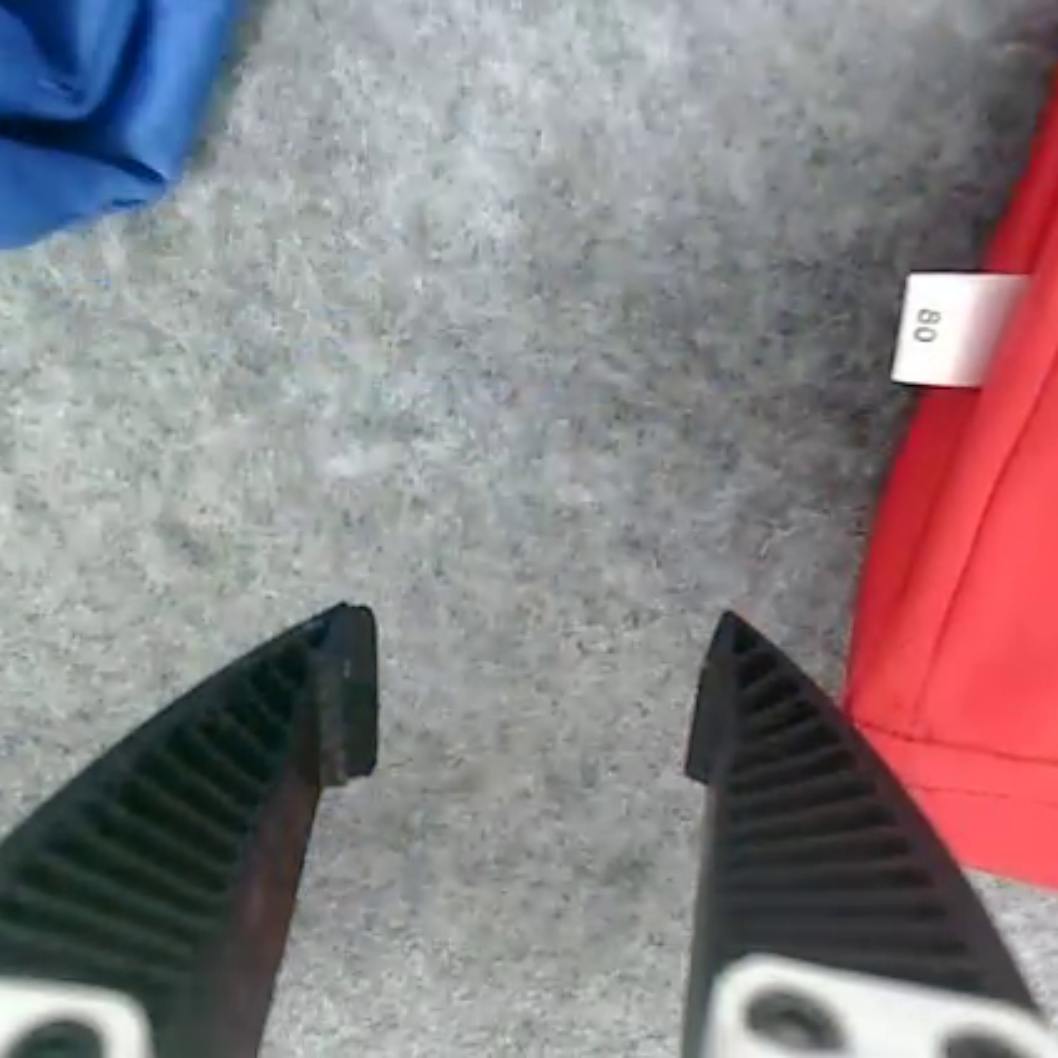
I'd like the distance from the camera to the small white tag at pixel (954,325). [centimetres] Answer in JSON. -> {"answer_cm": 14.5}
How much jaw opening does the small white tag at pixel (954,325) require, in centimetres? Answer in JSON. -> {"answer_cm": 1.3}
